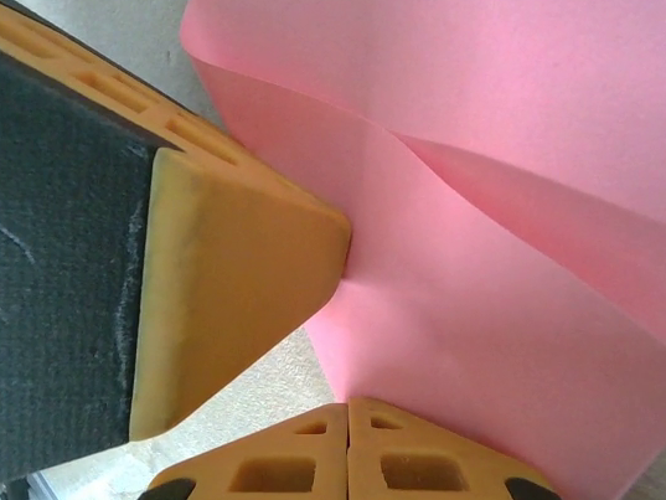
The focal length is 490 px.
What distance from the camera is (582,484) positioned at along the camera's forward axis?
0.218 ft

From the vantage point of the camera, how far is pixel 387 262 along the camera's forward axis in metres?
0.08

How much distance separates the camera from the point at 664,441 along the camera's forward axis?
5.9cm

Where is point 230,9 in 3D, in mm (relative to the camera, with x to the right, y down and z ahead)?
(-18, -43, 87)

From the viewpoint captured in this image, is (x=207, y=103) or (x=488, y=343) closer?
(x=488, y=343)

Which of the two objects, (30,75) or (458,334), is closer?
(30,75)

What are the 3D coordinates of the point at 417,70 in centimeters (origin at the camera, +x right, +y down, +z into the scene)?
(1.2, -2.5, 6.7)

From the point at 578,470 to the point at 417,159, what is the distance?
0.05 meters

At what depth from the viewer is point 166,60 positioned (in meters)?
0.10

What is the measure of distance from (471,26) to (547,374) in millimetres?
47

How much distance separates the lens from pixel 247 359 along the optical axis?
0.07m

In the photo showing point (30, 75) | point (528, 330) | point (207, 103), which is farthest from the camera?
point (207, 103)

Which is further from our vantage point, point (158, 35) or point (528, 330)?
point (158, 35)

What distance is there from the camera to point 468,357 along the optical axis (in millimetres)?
73

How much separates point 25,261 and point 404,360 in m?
0.06

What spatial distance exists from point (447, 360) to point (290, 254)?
30 mm

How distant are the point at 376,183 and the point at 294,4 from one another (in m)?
0.03

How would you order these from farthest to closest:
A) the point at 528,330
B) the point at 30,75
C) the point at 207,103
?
the point at 207,103 → the point at 528,330 → the point at 30,75

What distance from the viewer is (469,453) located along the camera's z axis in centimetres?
7.0

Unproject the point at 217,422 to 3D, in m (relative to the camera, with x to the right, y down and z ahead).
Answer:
(-0.031, 0.046, 0.132)

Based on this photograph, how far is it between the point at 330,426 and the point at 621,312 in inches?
1.83

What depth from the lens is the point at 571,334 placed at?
0.205 ft

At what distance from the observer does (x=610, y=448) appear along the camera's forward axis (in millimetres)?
63
